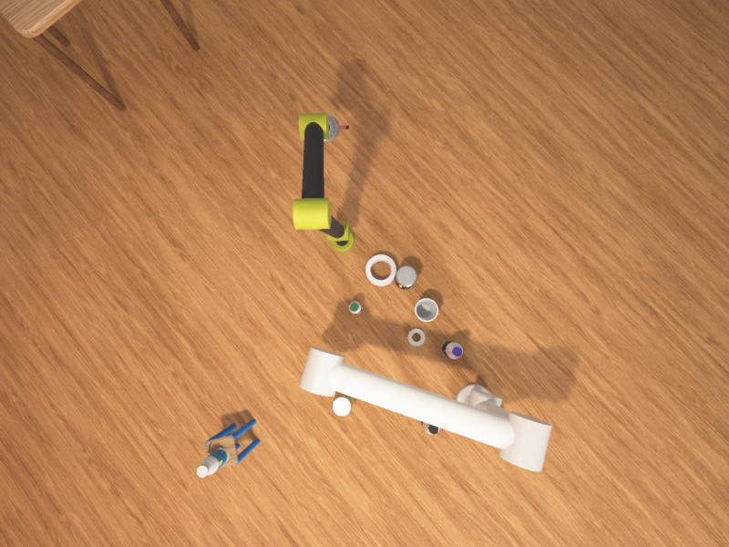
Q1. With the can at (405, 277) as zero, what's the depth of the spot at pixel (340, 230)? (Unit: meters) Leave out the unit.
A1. -0.20

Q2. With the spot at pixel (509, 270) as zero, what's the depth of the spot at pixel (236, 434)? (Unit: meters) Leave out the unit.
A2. -0.23

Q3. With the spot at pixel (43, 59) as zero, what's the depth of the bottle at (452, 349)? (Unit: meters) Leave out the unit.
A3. -0.36

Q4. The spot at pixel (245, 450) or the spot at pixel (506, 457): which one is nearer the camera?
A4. spot at pixel (506, 457)

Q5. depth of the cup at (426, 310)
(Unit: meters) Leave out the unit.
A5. 1.52

